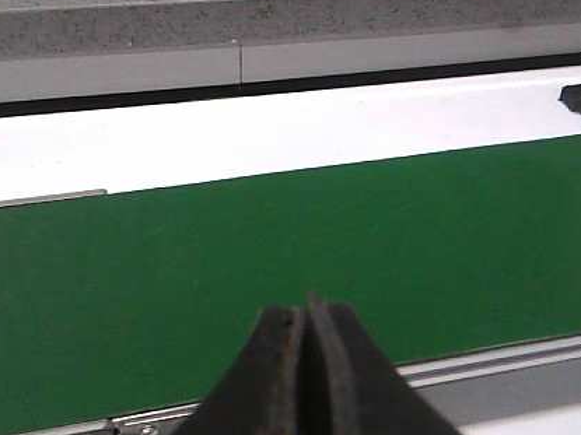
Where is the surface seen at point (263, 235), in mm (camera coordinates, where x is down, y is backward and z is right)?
(10, -394, -15)

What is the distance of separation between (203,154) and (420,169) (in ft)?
0.628

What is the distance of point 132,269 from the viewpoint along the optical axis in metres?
0.376

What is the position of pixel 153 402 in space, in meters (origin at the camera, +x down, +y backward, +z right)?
(0.084, -0.319, -0.063)

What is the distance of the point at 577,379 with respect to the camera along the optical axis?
1.239 ft

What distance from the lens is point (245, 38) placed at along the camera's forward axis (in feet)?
1.845

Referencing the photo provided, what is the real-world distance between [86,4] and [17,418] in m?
0.328

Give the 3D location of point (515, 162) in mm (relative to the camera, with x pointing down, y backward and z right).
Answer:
(-35, -440, 145)

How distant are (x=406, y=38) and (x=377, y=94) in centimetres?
5.5

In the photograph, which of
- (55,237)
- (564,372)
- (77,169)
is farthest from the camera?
(77,169)

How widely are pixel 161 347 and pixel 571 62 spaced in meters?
0.504

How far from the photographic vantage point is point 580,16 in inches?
23.75

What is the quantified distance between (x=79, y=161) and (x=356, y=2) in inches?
10.06

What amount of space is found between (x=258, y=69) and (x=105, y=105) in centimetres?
13.6

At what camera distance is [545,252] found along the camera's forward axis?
15.18 inches

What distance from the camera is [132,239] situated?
0.392 metres

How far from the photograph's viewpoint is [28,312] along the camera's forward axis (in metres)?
0.355

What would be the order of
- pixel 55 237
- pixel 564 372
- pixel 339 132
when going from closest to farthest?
pixel 564 372
pixel 55 237
pixel 339 132

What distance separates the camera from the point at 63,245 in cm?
38.7

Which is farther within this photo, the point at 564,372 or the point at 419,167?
the point at 419,167

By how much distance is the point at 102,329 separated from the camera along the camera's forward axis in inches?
13.71

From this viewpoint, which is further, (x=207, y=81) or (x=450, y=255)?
(x=207, y=81)
